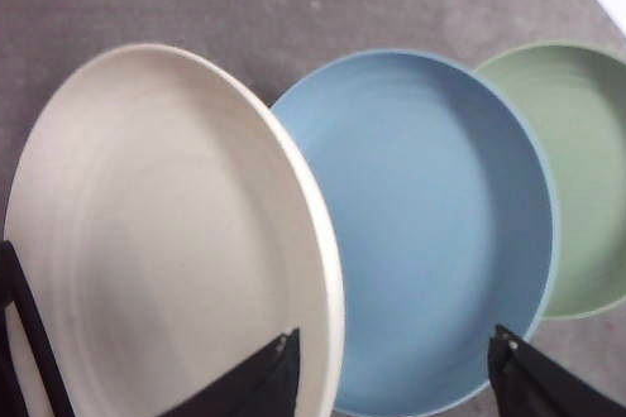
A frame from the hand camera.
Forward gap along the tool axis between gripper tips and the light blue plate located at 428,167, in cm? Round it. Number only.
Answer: 21
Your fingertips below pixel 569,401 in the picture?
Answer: no
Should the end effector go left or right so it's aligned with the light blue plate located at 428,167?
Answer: right
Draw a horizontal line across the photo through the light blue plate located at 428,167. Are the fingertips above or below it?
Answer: below
